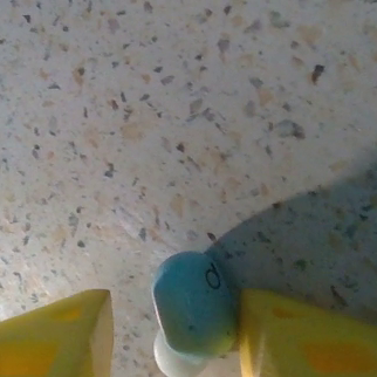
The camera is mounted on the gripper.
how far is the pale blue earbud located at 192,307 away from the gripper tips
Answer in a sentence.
The pale blue earbud located at 192,307 sits 0.5cm from the gripper's fingertips.
